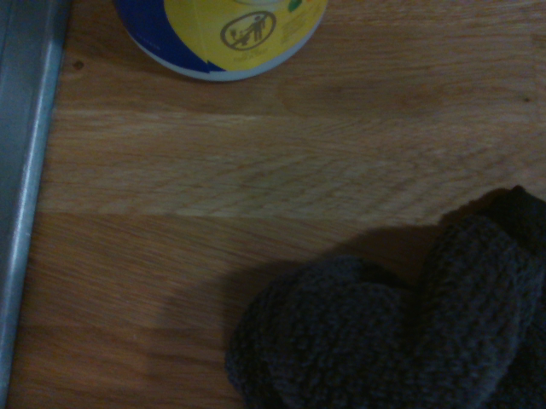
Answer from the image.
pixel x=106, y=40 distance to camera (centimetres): 26.0
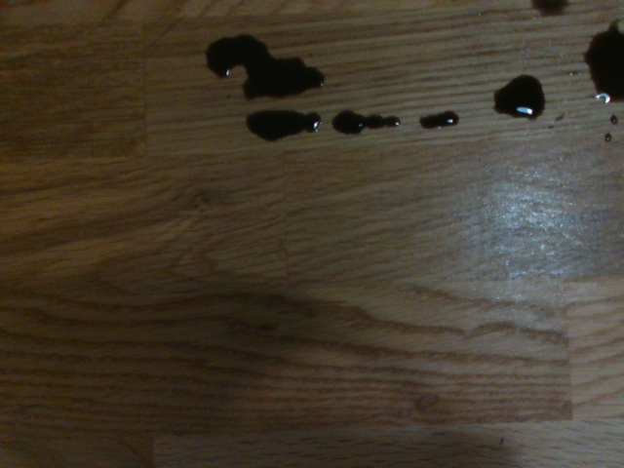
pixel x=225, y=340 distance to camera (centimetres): 22.1
